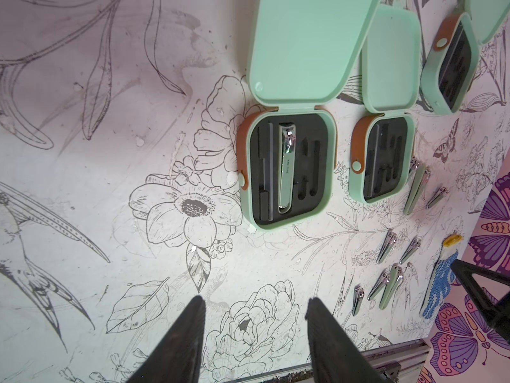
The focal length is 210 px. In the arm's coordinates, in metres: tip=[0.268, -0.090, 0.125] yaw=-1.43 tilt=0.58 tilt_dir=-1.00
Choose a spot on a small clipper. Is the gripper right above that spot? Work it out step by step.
Small clipper: at (390, 238)
Going straight down, the gripper lands at: (192, 220)
Gap right in the image ≈ 0.329 m
Gap up in the image ≈ -0.096 m
Image right, in the arm's axes = (cos(yaw), sin(yaw)) = (cos(-1.43), sin(-1.43)) = (0.140, -0.990)
Image up, in the arm's axes = (-sin(yaw), cos(yaw)) = (0.990, 0.140)
Move = gap right * image right + gap up * image up = 0.329 * (0.140, -0.990) + (-0.096) * (0.990, 0.140) = (-0.049, -0.339) m
Goal = tip + move = (0.268, -0.090) + (-0.049, -0.339) = (0.219, -0.429) m
Length of the move = sqrt((-0.049)^2 + (-0.339)^2) = 0.343 m
Lined up (within 0.02 m)? 0.343 >= 0.02, so no
